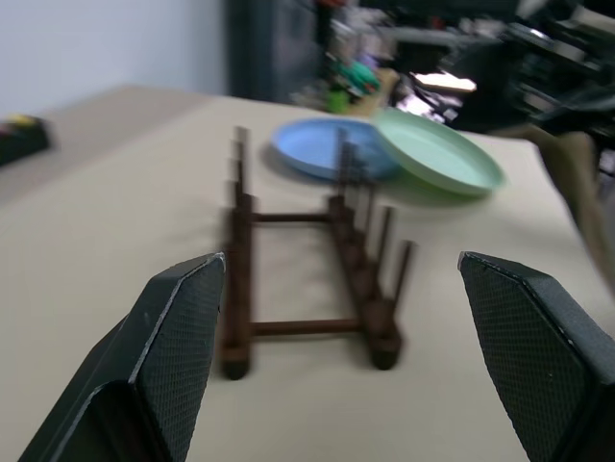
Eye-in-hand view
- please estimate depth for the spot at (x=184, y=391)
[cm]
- Estimated at 7.3cm.
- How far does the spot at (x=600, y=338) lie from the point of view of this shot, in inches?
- Somewhere near 2.5in.
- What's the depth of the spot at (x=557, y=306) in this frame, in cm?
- 7.0cm, roughly.
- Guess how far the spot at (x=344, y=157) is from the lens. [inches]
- Maybe 15.4in.
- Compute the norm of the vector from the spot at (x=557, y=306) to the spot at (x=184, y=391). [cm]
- I'd say 7.2cm.
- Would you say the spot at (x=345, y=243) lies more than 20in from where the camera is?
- No
